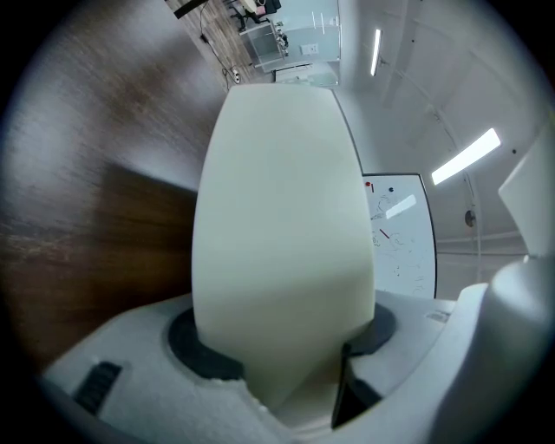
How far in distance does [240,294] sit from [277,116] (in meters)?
0.118

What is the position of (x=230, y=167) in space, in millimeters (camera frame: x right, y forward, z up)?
(-29, 72, 31)

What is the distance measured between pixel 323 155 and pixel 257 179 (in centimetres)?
4.4

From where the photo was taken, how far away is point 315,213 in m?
0.070

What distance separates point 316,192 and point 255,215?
0.036 metres

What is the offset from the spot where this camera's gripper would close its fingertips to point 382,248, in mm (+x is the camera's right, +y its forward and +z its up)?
(606, 544, -122)

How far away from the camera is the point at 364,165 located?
9.398ft

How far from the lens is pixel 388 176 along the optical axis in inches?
28.67

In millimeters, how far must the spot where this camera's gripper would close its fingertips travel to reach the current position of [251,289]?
56

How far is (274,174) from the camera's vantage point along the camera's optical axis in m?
0.073

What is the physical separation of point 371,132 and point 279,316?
4614 mm

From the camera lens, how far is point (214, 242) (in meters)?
0.065

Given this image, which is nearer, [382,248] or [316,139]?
[316,139]

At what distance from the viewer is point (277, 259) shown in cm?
6.5

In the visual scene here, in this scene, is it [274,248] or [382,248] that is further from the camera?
[382,248]

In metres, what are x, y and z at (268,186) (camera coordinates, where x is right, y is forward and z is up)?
(-0.006, 0.071, 0.018)

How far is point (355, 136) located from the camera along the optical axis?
3012 mm

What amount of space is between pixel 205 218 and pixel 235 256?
0.087 feet

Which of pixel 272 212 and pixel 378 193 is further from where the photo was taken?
pixel 378 193

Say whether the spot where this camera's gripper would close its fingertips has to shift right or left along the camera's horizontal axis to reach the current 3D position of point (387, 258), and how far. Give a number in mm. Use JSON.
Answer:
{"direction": "right", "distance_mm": 631}

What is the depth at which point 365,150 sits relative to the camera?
2892 mm

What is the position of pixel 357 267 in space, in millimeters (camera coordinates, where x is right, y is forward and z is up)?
(44, 66, -28)

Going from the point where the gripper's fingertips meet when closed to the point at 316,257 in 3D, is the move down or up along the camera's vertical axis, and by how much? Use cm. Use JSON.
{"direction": "up", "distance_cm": 3.3}

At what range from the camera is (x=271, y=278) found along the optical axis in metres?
0.063

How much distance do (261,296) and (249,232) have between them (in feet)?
0.109
